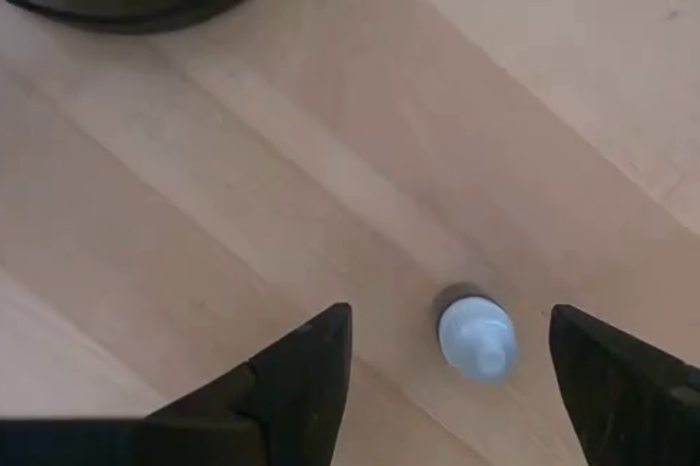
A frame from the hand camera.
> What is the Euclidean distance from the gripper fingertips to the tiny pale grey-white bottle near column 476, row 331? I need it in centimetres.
0.6 centimetres
